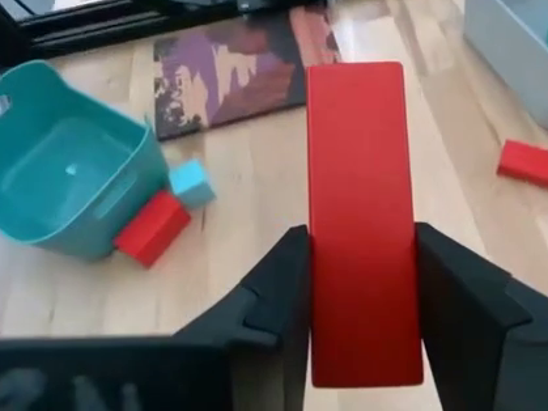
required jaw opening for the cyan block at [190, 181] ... 1.3 in
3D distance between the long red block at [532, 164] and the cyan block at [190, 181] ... 12.0 in
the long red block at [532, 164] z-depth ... 14.5 in
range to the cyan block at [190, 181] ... 15.2 in
